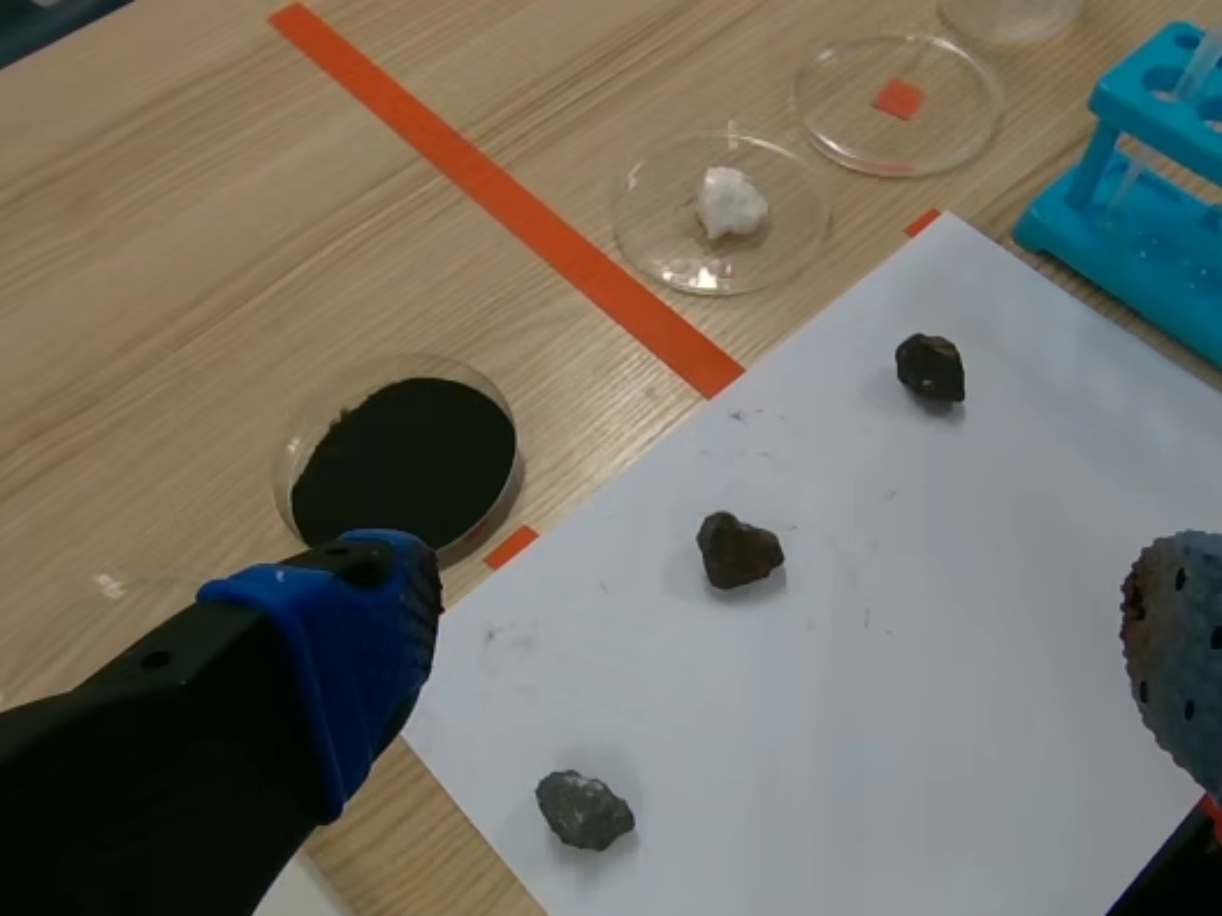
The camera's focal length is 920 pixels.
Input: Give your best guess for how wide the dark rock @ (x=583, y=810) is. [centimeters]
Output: 2 cm
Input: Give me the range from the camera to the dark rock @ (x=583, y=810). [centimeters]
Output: 26 cm
